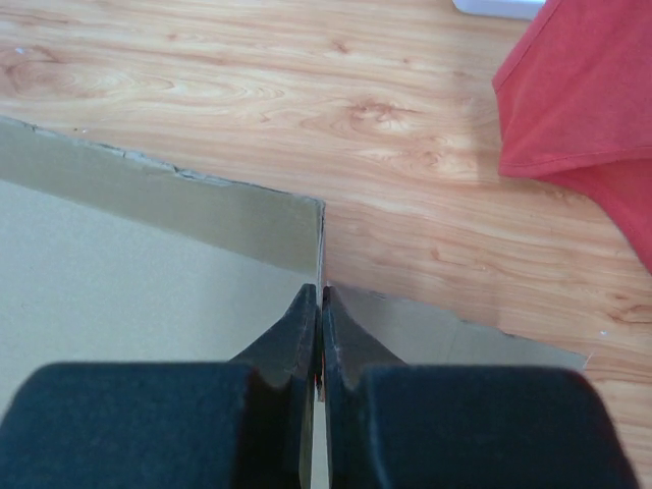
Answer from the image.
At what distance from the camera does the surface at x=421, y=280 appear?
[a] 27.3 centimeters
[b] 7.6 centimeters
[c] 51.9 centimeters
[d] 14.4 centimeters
[a] 27.3 centimeters

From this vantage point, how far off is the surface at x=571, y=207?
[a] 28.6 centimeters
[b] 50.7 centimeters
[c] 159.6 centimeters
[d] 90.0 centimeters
[a] 28.6 centimeters

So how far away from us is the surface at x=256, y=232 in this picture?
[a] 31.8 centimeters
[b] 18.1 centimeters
[b] 18.1 centimeters

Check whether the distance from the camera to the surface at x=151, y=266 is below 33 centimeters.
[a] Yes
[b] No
[a] Yes

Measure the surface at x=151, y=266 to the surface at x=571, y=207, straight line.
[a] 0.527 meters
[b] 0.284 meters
[b] 0.284 meters

